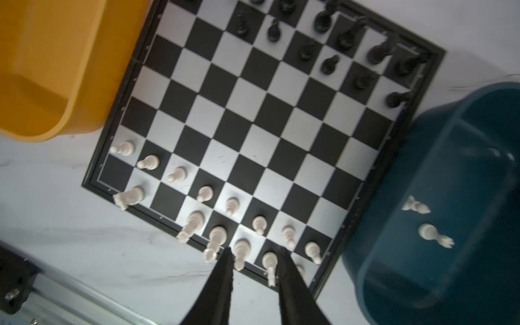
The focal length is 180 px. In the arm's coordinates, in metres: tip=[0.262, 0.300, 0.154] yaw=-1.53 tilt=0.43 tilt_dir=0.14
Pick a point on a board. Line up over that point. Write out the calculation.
Board: at (271, 130)
Where the gripper would land: (256, 194)
Gap right in the image ≈ 0.018 m
Gap up in the image ≈ 0.070 m
Image right, in the arm's axes = (cos(yaw), sin(yaw)) = (cos(-1.53), sin(-1.53)) = (0.041, -0.999)
Image up, in the arm's axes = (-sin(yaw), cos(yaw)) = (0.999, 0.041)
Move = gap right · image right + gap up · image up = 0.018 · (0.041, -0.999) + 0.070 · (0.999, 0.041) = (0.071, -0.015) m
Target = tip + move = (0.262, 0.300) + (0.071, -0.015) = (0.333, 0.285) m
Distance to move = √(0.071² + (-0.015)²) = 0.073 m
Lined up to begin with (within 0.02 m)? 0.073 ≥ 0.02, so no
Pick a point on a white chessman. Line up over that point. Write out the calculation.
White chessman: at (217, 234)
Where the gripper would land: (256, 194)
Gap right in the image ≈ -0.045 m
Gap up in the image ≈ -0.041 m
Image right, in the arm's axes = (cos(yaw), sin(yaw)) = (cos(-1.53), sin(-1.53)) = (0.041, -0.999)
Image up, in the arm's axes = (-sin(yaw), cos(yaw)) = (0.999, 0.041)
Move = gap right · image right + gap up · image up = -0.045 · (0.041, -0.999) + (-0.041) · (0.999, 0.041) = (-0.043, 0.043) m
Target = tip + move = (0.262, 0.300) + (-0.043, 0.043) = (0.219, 0.343) m
Distance to move = √((-0.043)² + 0.043²) = 0.061 m
Lined up to begin with (within 0.02 m)? 0.061 ≥ 0.02, so no
